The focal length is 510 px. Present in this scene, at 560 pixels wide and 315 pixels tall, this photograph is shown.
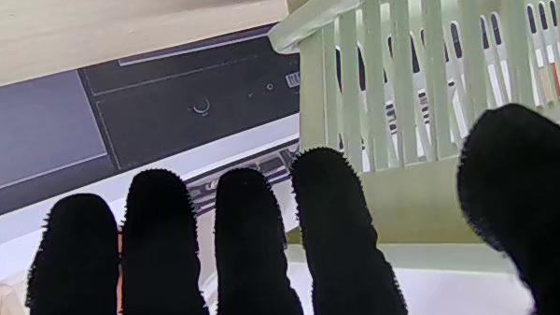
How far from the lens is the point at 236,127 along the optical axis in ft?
1.954

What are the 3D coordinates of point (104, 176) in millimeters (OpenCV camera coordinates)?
(-177, 19, 503)

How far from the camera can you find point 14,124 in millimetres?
463

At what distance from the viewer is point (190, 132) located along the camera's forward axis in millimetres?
561

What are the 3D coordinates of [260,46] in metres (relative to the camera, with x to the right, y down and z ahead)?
(-0.024, -0.134, 0.625)

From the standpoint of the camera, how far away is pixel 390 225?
0.243 metres

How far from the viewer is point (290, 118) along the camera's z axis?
2.104 ft

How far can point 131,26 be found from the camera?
15.22 inches

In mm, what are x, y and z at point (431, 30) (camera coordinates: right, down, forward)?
(68, -57, 236)

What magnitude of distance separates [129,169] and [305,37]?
274mm

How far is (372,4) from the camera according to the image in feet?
0.878

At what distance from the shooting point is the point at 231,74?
0.599m

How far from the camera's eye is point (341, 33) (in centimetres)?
29.0
